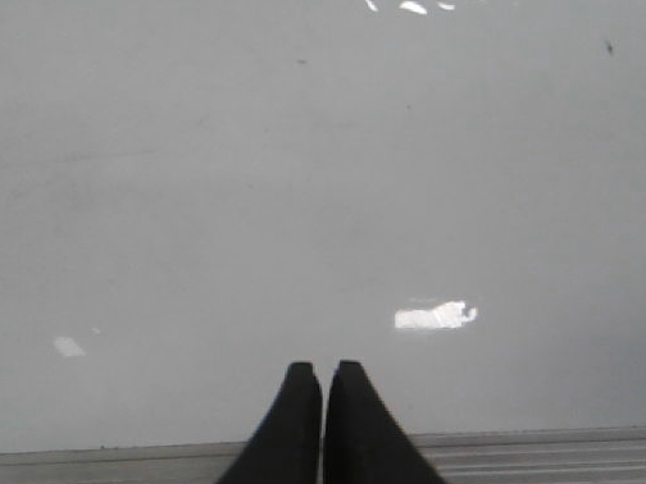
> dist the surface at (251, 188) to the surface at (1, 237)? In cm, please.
6.8 cm
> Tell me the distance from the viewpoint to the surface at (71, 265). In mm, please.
170 mm
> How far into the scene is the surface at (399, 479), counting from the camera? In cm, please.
7.8 cm
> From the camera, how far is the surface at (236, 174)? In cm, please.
17.1 cm
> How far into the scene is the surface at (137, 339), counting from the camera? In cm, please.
16.6 cm
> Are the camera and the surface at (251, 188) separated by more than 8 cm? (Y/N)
Y
